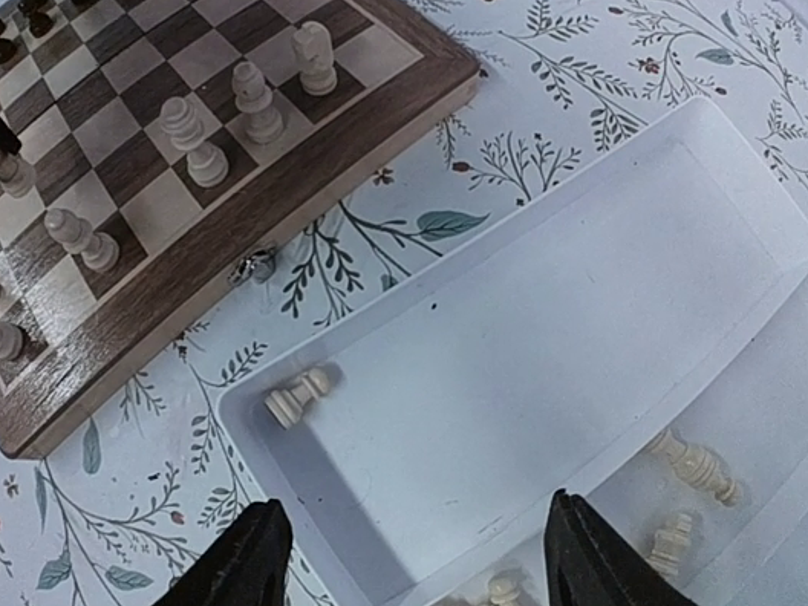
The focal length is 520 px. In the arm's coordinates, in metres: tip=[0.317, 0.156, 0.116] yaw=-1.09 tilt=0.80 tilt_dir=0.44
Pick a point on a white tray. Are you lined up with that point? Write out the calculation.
White tray: pixel (513, 372)
Spot straight below the gripper: (403, 486)
Gap right in the image ≈ 0.046 m
Gap up in the image ≈ 0.046 m
Image right, in the arm's axes = (cos(yaw), sin(yaw)) = (cos(-1.09), sin(-1.09)) = (0.462, -0.887)
Image up, in the arm's axes = (-sin(yaw), cos(yaw)) = (0.887, 0.462)
Move = gap right × image right + gap up × image up = 0.046 × (0.462, -0.887) + 0.046 × (0.887, 0.462) = (0.062, -0.020) m
Goal = tip + move = (0.317, 0.156) + (0.062, -0.020) = (0.379, 0.136) m
Length of the move = √(0.062² + (-0.020)²) = 0.065 m
Lined up (within 0.02 m)? 0.065 ≥ 0.02, so no
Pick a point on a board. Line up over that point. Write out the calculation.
Board: pixel (166, 32)
Spot straight below the gripper: (403, 486)
Gap right in the image ≈ -0.125 m
Gap up in the image ≈ 0.219 m
Image right, in the arm's axes = (cos(yaw), sin(yaw)) = (cos(-1.09), sin(-1.09)) = (0.462, -0.887)
Image up, in the arm's axes = (-sin(yaw), cos(yaw)) = (0.887, 0.462)
Move = gap right × image right + gap up × image up = -0.125 × (0.462, -0.887) + 0.219 × (0.887, 0.462) = (0.137, 0.212) m
Goal = tip + move = (0.317, 0.156) + (0.137, 0.212) = (0.454, 0.368) m
Length of the move = √(0.137² + 0.212²) = 0.252 m
Lined up already (within 0.02 m)? 0.252 ≥ 0.02, so no
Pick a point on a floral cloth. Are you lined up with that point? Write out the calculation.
Floral cloth: pixel (600, 16)
Spot straight below the gripper: (403, 486)
Gap right in the image ≈ 0.128 m
Gap up in the image ≈ 0.258 m
Image right, in the arm's axes = (cos(yaw), sin(yaw)) = (cos(-1.09), sin(-1.09)) = (0.462, -0.887)
Image up, in the arm's axes = (-sin(yaw), cos(yaw)) = (0.887, 0.462)
Move = gap right × image right + gap up × image up = 0.128 × (0.462, -0.887) + 0.258 × (0.887, 0.462) = (0.288, 0.006) m
Goal = tip + move = (0.317, 0.156) + (0.288, 0.006) = (0.605, 0.162) m
Length of the move = √(0.288² + 0.006²) = 0.288 m
Lined up (within 0.02 m)? 0.288 ≥ 0.02, so no
